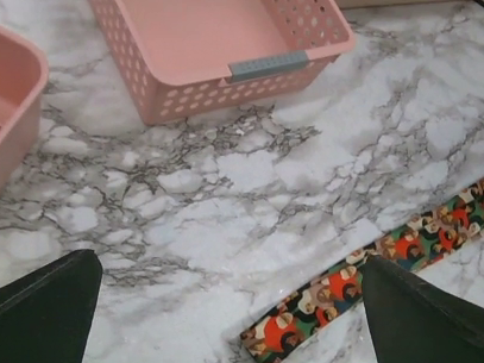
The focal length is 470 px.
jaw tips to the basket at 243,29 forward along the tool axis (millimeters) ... 394
